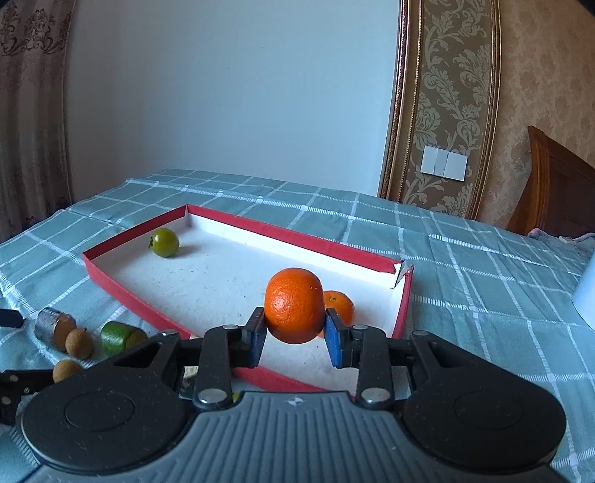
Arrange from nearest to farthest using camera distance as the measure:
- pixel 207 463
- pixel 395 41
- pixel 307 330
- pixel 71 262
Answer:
pixel 207 463 → pixel 307 330 → pixel 71 262 → pixel 395 41

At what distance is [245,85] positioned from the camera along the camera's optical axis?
0.767 metres

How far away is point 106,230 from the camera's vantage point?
37.1 cm

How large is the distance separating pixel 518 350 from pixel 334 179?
77.3 cm

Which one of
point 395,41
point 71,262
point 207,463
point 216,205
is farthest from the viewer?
point 395,41

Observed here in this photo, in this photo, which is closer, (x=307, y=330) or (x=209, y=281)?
(x=307, y=330)

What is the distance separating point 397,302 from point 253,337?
0.211 meters

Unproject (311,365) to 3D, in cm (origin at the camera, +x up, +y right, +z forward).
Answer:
(-9.3, 1.3, 20.6)

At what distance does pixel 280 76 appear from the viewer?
75.2 cm

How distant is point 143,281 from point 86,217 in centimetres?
27.4

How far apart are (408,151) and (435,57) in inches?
13.34

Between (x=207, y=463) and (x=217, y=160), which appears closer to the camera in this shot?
(x=207, y=463)

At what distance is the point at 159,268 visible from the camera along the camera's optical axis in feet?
0.981

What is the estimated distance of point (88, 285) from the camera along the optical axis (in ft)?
0.840

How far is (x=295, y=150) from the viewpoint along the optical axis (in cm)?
86.2

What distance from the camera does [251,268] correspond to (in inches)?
12.57

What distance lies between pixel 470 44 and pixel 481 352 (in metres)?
0.950

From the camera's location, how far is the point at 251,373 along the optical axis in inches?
6.65

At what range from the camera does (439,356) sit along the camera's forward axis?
0.247 feet

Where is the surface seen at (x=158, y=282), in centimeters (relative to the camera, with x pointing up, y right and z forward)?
(-3.8, -14.7, 27.5)

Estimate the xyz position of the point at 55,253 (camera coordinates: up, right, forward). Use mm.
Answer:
(-9, -352, 296)

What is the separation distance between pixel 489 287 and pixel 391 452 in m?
0.390
